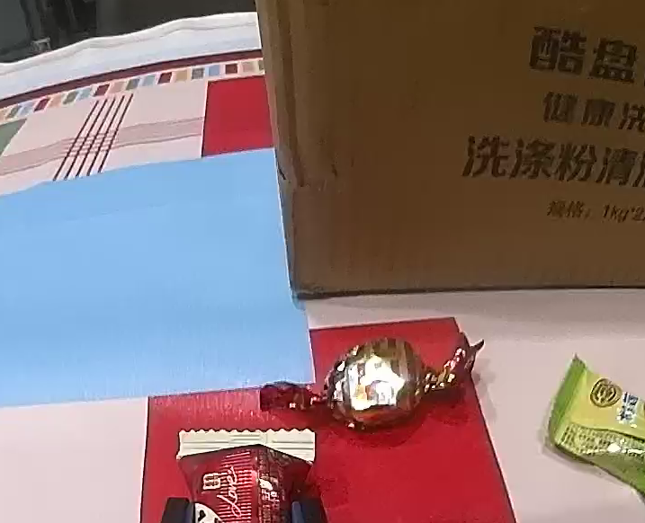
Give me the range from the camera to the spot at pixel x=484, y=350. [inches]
6.6

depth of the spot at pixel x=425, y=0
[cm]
12.3

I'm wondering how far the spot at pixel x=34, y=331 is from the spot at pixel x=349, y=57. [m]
0.140

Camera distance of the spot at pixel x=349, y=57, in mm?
132

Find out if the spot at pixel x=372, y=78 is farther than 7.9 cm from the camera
yes

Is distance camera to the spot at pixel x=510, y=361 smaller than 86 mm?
no

